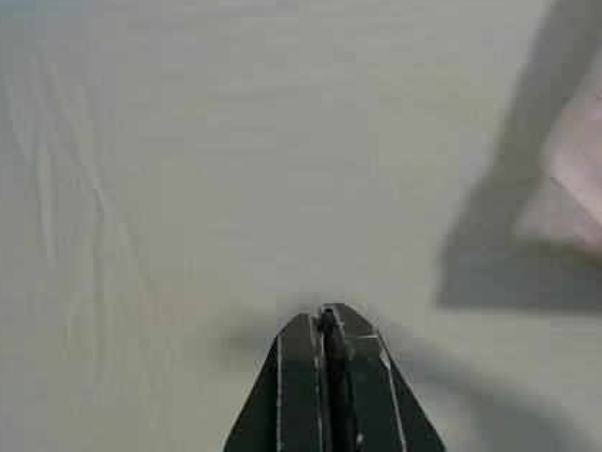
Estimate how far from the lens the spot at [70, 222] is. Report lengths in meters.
0.477 meters

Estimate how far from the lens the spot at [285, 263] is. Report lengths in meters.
0.405 meters

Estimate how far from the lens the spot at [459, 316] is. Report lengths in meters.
0.348 meters

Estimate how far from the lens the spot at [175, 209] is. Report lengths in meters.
0.466 meters

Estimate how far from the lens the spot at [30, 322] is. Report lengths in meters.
0.408 meters

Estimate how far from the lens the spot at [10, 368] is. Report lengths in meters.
0.383 meters

